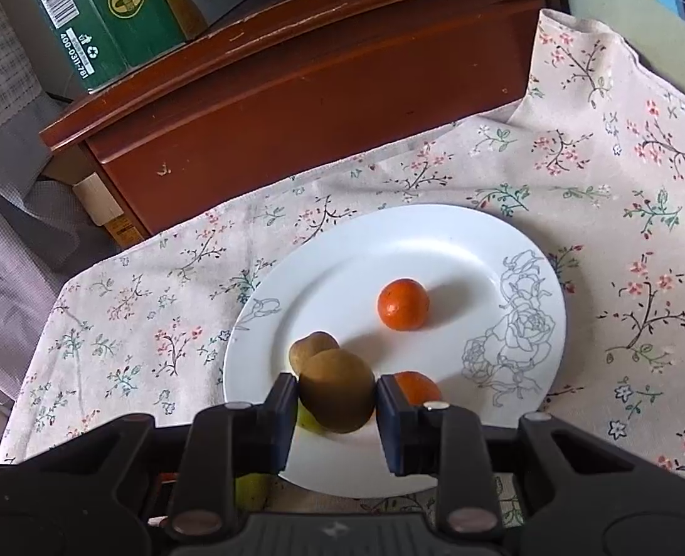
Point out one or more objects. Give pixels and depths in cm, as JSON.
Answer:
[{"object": "brown kiwi-like fruit", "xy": [336, 389], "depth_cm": 13.5}, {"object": "plate", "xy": [340, 267], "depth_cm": 32.4}]

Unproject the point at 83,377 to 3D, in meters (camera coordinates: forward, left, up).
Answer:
(0.358, 0.227, -0.088)

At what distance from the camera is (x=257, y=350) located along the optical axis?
0.291 metres

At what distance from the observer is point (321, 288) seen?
0.318 meters

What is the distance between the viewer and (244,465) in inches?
3.82

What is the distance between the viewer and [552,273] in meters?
0.244

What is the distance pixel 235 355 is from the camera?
289 millimetres

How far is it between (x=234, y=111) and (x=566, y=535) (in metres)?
0.386

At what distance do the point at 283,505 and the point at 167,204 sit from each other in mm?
322

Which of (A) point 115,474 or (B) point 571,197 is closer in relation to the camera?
(A) point 115,474

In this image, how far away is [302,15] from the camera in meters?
0.304

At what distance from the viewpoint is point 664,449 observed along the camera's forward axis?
0.546 ft

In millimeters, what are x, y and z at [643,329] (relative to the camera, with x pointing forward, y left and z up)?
(214, -163, -28)

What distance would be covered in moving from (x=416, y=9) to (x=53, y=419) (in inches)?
17.64

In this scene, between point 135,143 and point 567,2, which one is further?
point 135,143

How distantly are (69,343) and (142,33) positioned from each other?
11.50 inches

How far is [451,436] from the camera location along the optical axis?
0.085 metres

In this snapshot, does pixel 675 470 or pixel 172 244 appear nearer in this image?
pixel 675 470
